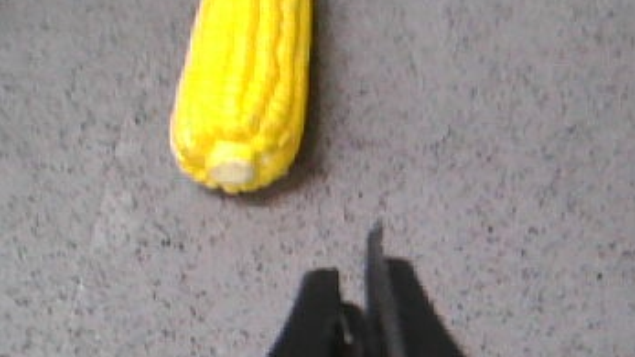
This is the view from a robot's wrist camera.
Would you say the corn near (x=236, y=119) is left or right of the gripper?
Answer:
From what I can see, left.
How much more must the gripper move forward for its fingers to be level with the corn?
Answer:
The corn is 20.1 cm ahead.
